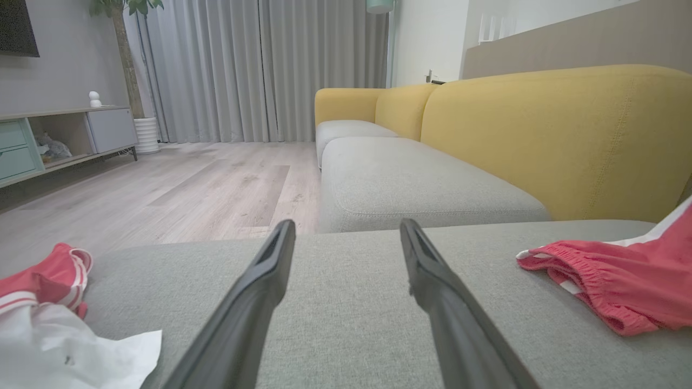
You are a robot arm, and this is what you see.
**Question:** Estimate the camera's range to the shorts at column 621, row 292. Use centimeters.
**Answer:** 21.6 centimeters

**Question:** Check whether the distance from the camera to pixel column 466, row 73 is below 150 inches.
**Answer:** yep

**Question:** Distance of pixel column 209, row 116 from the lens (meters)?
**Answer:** 3.330 meters

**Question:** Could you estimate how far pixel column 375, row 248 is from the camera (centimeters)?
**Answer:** 36.5 centimeters

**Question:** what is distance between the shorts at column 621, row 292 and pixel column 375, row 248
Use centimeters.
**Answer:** 24.8 centimeters

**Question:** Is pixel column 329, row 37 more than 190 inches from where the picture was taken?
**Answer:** nope

